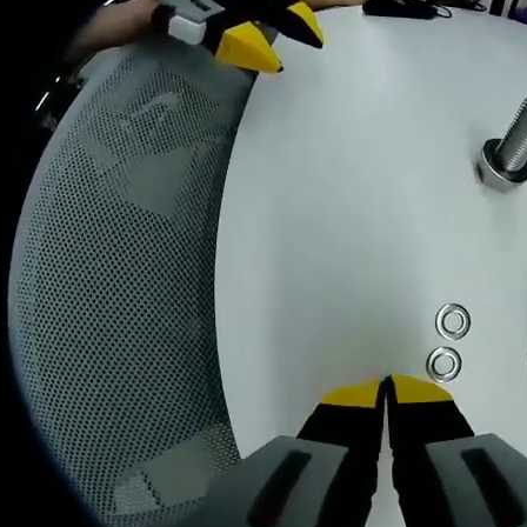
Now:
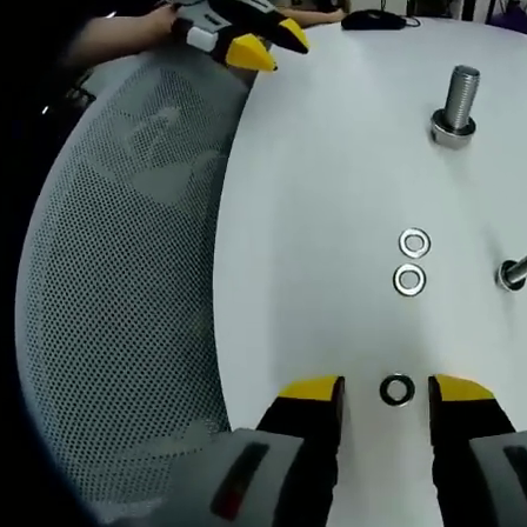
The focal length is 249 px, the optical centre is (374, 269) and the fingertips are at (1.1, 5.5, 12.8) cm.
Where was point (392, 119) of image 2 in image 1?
[428, 141]
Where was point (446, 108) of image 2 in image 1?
[503, 143]
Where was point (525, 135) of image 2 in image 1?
out of view
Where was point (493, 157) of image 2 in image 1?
out of view
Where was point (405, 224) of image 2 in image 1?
[443, 296]
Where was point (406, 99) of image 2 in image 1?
[444, 113]
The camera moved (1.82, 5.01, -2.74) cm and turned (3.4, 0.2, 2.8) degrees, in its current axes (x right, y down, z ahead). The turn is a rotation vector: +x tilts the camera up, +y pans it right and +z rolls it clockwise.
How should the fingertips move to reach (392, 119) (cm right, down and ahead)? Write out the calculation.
Match in image 1: (428, 141)
Lens distortion: too large to triangulate
Depth ≈ 19.1 cm
Right of the camera ≈ 1.6 cm
Down from the camera ≈ -13.3 cm
From the fingertips = (right, down, depth) − fingertips = (1.6, -13.3, 19.1) − (1.1, 5.5, 12.8) = (0.5, -18.8, 6.3) cm
Would closing now pinch that exact spot? no
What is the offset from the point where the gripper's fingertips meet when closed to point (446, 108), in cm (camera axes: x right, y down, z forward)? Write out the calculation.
Match in image 1: (503, 143)
Lens distortion: too large to triangulate
Depth ≈ 15.1 cm
Right of the camera ≈ 5.4 cm
Down from the camera ≈ -11.9 cm
From the fingertips = (right, down, depth) − fingertips = (5.4, -11.9, 15.1) − (1.1, 5.5, 12.8) = (4.3, -17.4, 2.3) cm
Would closing now pinch that exact spot? no
